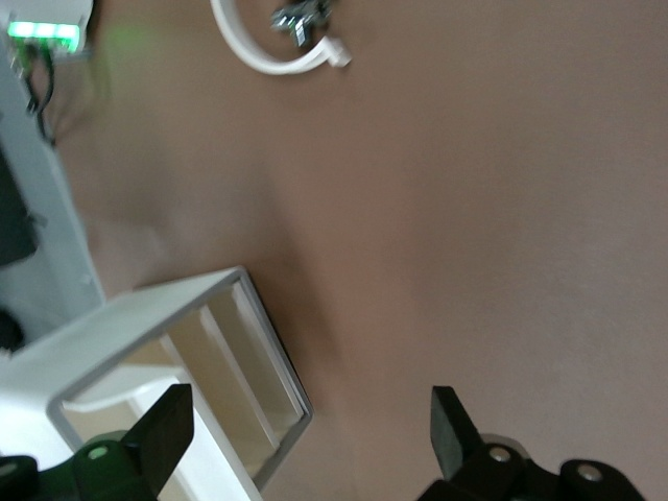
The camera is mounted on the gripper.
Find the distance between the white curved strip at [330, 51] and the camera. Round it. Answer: 38 cm
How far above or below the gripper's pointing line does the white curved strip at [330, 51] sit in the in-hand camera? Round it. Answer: up: 23 cm
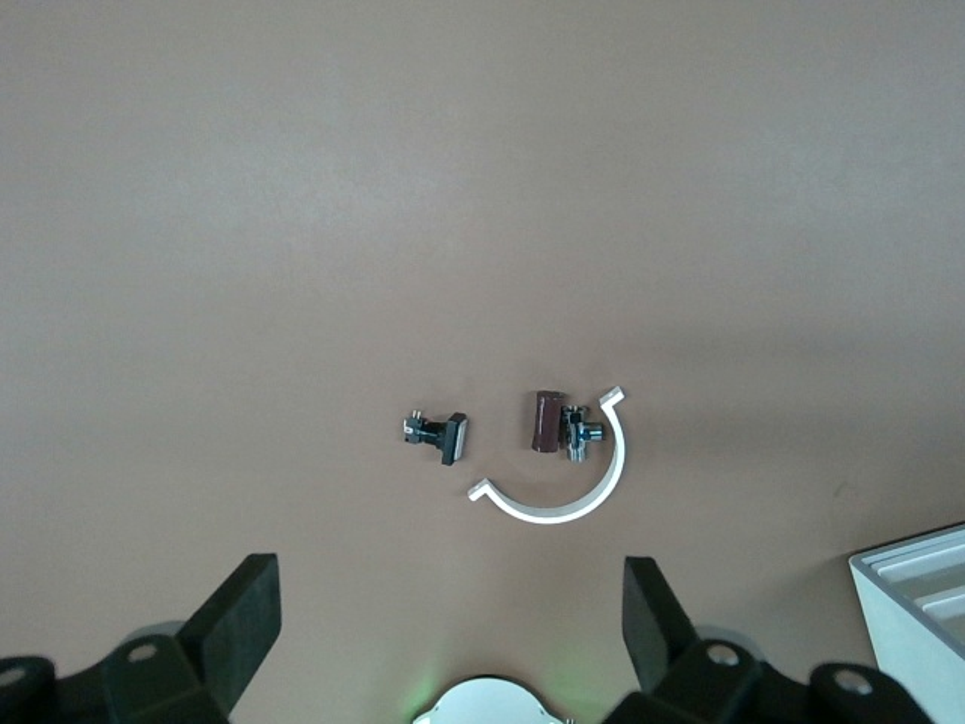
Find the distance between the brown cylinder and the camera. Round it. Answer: 60 cm
